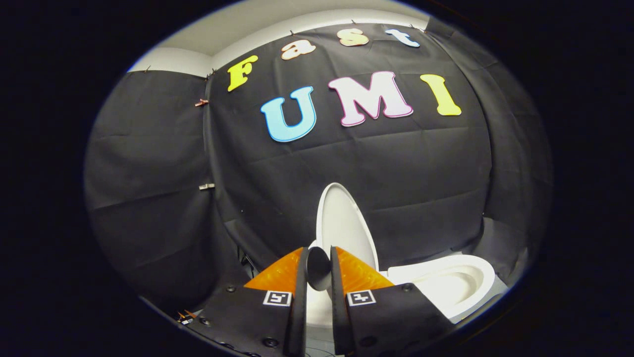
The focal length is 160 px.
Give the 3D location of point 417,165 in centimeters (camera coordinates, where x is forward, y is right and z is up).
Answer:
(64.4, 43.3, 10.2)

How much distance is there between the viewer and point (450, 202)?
62.6cm

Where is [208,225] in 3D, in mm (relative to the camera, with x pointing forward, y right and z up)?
(888, -781, -318)

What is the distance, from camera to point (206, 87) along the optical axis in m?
0.880

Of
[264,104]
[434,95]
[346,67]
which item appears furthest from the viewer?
[264,104]

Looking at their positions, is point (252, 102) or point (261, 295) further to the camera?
point (252, 102)

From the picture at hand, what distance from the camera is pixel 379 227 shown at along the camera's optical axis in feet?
2.428

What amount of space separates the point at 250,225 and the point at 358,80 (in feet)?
3.847

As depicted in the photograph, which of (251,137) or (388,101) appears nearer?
(388,101)

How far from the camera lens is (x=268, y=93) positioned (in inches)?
30.72

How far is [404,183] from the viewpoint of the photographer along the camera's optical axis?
2.209 feet

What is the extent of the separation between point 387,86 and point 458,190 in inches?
27.46

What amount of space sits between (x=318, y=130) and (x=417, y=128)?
1.563 ft

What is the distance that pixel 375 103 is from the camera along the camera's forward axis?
648mm

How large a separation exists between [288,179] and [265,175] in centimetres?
14.1

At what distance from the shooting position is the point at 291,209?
85.8 centimetres

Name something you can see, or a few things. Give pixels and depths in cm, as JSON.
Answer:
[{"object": "black cloth wall", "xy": [396, 168], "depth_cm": 67.3}]

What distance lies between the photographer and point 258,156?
85.7 centimetres
